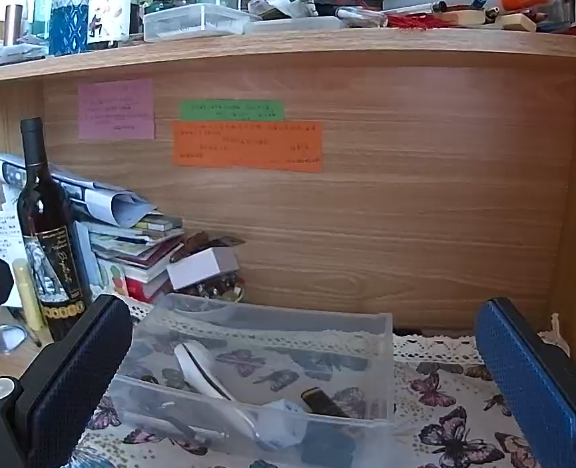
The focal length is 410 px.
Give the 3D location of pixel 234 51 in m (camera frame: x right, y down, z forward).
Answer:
(-0.039, -0.129, 0.269)

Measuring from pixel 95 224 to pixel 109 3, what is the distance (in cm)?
30.7

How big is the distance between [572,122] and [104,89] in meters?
0.648

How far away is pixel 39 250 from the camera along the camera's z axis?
422 mm

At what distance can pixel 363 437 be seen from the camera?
28.8 cm

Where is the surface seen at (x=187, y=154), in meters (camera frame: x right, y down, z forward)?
(-0.140, -0.108, 0.549)

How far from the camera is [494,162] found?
444 mm

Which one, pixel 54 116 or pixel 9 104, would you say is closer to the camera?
pixel 9 104

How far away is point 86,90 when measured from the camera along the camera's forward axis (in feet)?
1.818

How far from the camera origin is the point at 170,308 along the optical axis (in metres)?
0.484

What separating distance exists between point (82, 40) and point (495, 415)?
55.9 cm

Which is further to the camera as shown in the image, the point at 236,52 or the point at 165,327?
the point at 165,327

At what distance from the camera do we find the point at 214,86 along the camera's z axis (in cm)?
50.3

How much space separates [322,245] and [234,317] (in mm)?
150

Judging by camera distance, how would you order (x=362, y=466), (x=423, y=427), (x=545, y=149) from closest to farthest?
(x=362, y=466), (x=423, y=427), (x=545, y=149)

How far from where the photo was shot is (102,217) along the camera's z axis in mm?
481

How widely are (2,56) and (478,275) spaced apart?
25.14 inches

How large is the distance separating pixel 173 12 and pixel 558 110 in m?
0.433

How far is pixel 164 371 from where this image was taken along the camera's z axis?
44.4 cm

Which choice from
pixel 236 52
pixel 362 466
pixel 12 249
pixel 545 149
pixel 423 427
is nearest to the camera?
pixel 236 52

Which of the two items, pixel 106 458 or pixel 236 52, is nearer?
pixel 236 52

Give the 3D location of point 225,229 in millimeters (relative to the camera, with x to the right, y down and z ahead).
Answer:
(-88, -6, 572)

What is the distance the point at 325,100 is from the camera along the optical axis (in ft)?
1.557
